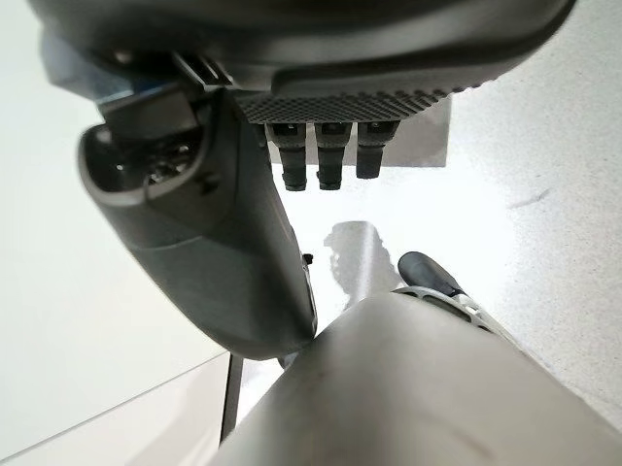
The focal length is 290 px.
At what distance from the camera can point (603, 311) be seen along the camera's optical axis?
502 mm

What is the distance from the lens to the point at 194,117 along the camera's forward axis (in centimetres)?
5.0

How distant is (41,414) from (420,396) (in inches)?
14.13

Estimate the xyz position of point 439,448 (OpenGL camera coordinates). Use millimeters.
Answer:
(31, -50, -69)

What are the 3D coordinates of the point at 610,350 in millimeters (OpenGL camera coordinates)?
(523, -191, -491)

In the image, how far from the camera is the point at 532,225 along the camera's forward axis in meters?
0.526

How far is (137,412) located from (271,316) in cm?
41.6

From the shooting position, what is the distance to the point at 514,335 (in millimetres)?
530

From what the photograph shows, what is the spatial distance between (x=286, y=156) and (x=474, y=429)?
12.7cm

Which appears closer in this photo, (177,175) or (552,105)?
(177,175)

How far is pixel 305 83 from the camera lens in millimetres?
61

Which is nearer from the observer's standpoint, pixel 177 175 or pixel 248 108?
pixel 177 175

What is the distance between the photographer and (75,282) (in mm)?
293

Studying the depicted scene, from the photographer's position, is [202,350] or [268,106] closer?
[268,106]

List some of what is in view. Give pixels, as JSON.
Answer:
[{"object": "pale floor", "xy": [543, 175]}]

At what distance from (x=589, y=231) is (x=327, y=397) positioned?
2.145 ft

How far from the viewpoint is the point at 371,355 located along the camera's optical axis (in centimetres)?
9.7

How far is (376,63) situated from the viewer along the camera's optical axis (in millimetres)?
57
